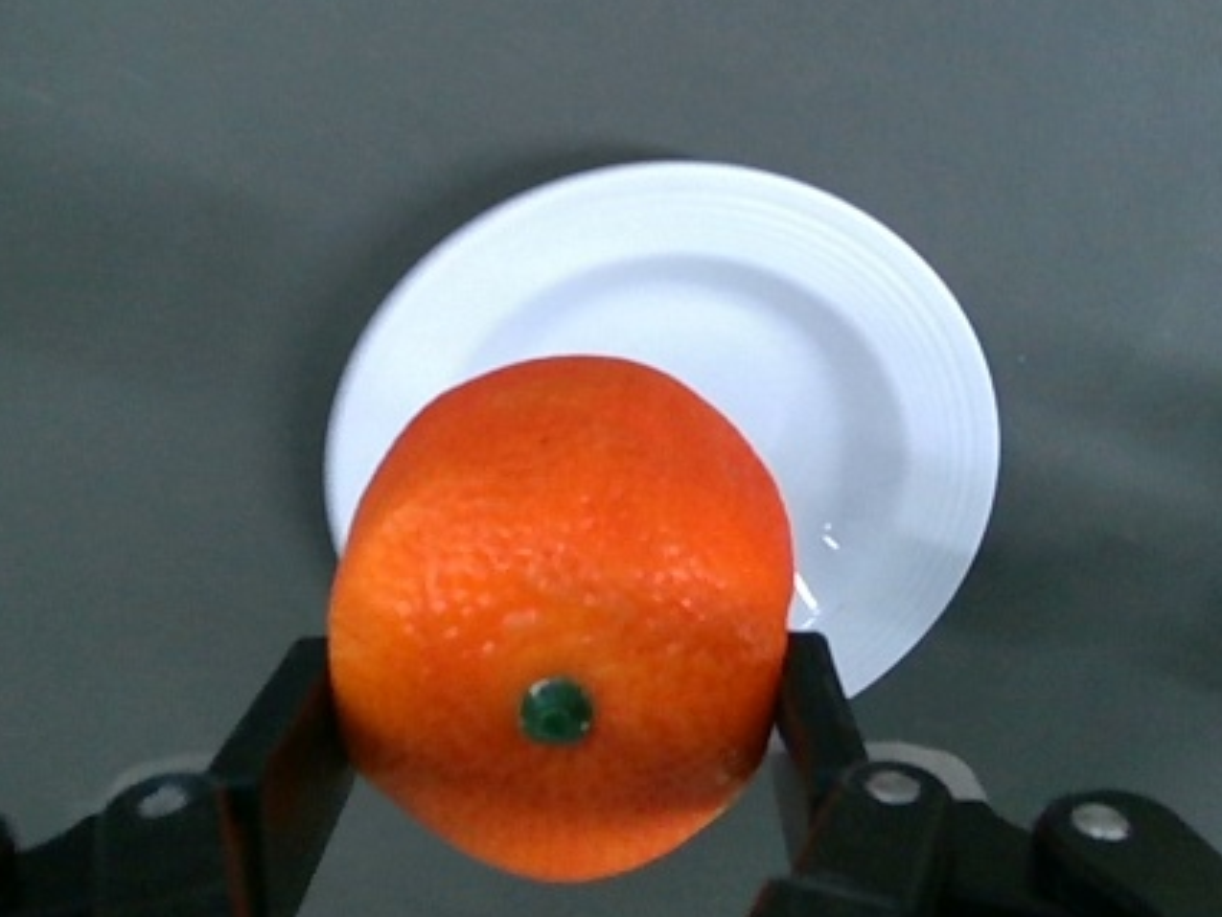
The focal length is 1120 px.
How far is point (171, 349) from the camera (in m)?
0.371
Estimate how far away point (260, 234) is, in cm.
36.1
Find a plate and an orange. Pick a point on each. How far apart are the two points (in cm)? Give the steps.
Plate: at (743, 280), depth: about 35.8 cm
Orange: at (562, 590), depth: about 12.9 cm
Gap in the image plane: about 6.1 cm
Depth gap = 35.8 - 12.9 = 22.9 cm
Total distance = sqrt(gap in the image plane^2 + depth gap^2) = sqrt(6.1^2 + 22.9^2) = 23.7 cm
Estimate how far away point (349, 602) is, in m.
0.137
